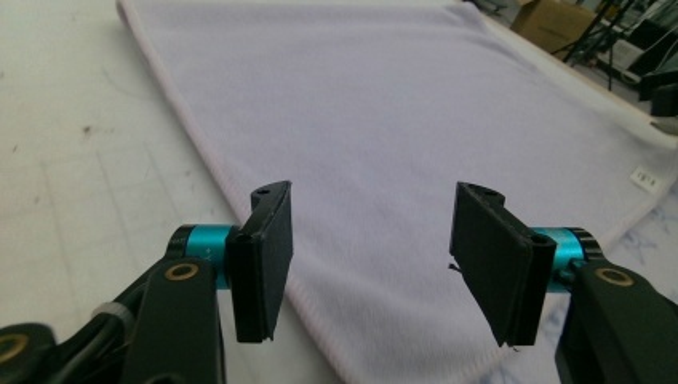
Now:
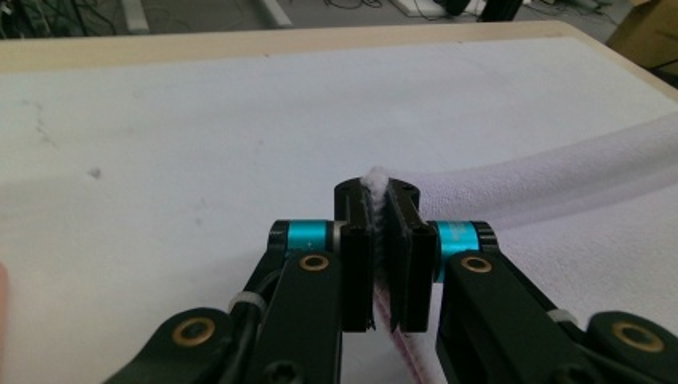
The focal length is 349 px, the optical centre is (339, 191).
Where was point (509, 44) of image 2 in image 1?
out of view
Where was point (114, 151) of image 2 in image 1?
out of view
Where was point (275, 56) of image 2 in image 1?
out of view
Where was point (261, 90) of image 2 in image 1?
out of view
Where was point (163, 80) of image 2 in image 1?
out of view
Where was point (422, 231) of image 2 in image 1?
on the gripper
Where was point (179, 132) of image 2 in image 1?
out of view
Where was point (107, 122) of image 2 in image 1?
out of view
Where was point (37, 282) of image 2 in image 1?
out of view
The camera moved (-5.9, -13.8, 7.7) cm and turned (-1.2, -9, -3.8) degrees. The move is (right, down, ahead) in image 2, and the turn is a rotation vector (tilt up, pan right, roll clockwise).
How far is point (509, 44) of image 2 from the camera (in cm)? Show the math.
Same point in image 1: out of view, so can't triangulate
Depth by eye ≈ 37.2 cm
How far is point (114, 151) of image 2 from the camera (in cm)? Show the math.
Same point in image 1: out of view, so can't triangulate
Depth by eye ≈ 18.0 cm
